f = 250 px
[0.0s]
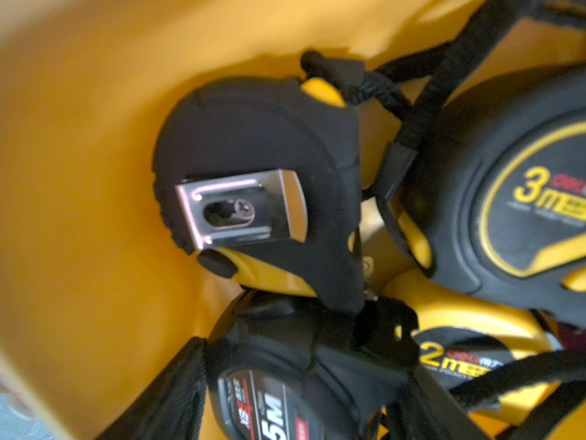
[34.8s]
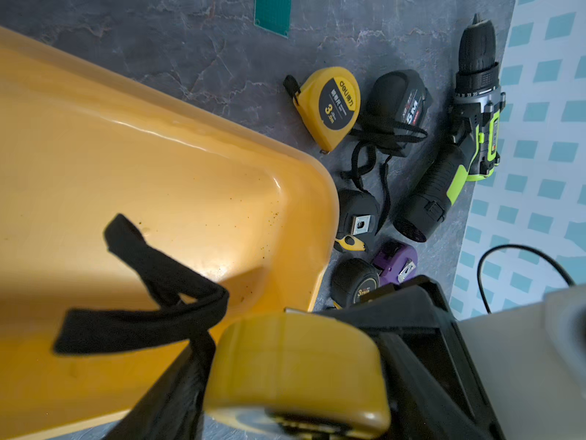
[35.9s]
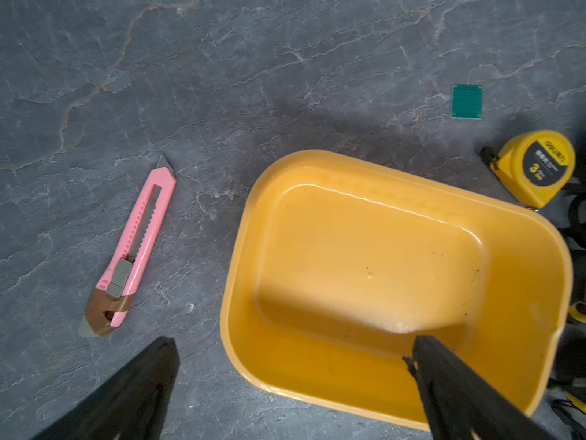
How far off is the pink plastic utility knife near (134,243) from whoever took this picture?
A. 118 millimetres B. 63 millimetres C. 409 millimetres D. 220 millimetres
D
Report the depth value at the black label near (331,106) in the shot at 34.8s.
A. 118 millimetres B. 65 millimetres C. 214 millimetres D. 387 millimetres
C
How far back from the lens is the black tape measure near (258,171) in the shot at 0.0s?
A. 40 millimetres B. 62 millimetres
B
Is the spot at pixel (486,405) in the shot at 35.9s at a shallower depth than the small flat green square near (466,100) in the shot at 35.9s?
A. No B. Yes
B
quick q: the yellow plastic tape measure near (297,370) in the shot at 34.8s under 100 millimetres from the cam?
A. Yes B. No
A
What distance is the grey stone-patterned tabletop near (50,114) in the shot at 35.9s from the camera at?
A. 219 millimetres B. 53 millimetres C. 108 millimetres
A
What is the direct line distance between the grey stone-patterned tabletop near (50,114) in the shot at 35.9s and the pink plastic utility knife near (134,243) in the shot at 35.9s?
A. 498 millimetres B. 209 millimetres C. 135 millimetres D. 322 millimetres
C
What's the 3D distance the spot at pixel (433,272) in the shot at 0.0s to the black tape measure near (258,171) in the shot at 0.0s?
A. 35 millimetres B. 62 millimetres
B
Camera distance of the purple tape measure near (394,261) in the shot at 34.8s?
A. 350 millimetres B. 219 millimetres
A
